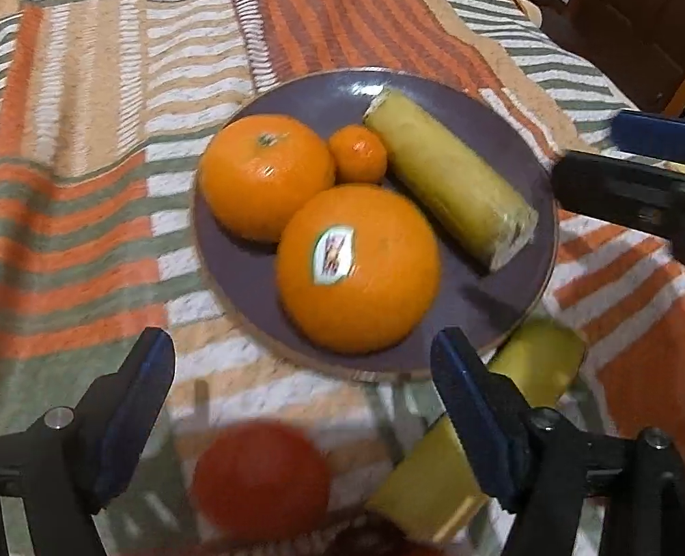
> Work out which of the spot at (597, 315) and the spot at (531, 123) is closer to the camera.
the spot at (597, 315)
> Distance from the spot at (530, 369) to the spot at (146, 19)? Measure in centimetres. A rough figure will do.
about 37 cm
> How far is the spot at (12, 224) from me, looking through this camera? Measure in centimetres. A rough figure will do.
about 17 cm
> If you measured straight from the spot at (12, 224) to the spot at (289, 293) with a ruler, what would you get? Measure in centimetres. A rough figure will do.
about 16 cm
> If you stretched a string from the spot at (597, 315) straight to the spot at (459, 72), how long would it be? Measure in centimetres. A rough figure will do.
about 20 cm
